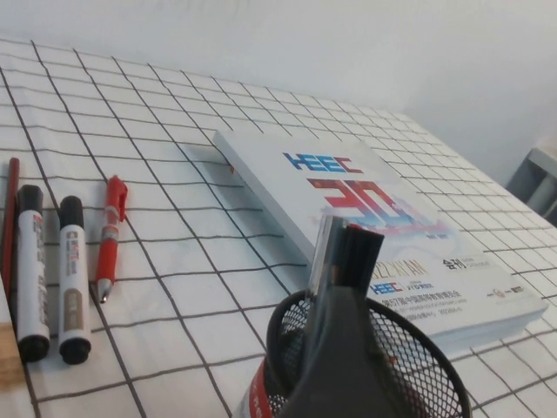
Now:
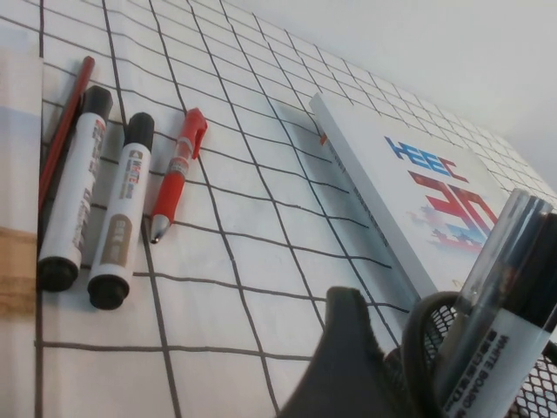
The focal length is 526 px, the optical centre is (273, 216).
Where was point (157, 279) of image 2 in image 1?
[112, 329]
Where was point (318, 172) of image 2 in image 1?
[232, 200]
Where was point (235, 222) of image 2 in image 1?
[167, 265]
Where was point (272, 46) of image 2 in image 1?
[173, 91]
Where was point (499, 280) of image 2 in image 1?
[329, 275]
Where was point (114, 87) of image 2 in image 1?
[41, 178]
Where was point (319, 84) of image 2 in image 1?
[222, 114]
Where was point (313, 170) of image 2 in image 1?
[228, 199]
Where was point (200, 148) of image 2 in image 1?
[125, 209]
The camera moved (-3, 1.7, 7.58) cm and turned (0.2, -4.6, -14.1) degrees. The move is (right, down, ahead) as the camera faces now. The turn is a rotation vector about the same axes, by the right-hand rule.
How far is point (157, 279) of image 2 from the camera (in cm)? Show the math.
Same point in image 1: (112, 329)
Lens distortion: small
Without the rotation = (112, 329) rotated by (-0.2, 4.6, 14.1) degrees = (135, 292)
Shift in x = 135 - 157 = -22 px
Pixels from centre = 135 - 273 = -138 px
Depth = (focal length · move right - pixels from centre · move ahead) / shift = (526 · (-3) - (-138) · 7.58) / (-22) = (-1578 - (-1046.04)) / (-22) = -531.96 / (-22) = 24.2 cm
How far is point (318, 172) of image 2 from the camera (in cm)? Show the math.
Same point in image 1: (232, 200)
Lens distortion: small
Without the rotation = (232, 200) rotated by (-0.2, 4.6, 14.1) degrees = (279, 198)
Shift in x = 279 - 318 = -39 px
Pixels from centre = 279 - 273 = 6 px
Depth = (focal length · move right - pixels from centre · move ahead) / shift = (526 · (-3) - 6 · 7.58) / (-39) = (-1578 - 45.48) / (-39) = -1623.48 / (-39) = 41.6 cm
